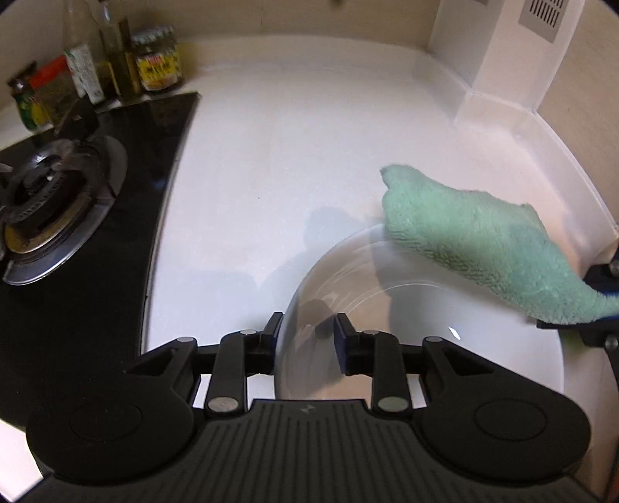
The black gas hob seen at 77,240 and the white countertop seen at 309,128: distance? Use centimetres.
Around 25.7 centimetres.
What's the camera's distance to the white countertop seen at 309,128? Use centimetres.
Maybe 29.4 centimetres.
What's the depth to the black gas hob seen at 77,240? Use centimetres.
18.9 centimetres, roughly.
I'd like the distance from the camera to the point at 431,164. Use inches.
Around 11.2 inches.
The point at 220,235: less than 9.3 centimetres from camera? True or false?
False.
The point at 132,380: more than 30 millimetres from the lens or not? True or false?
True.
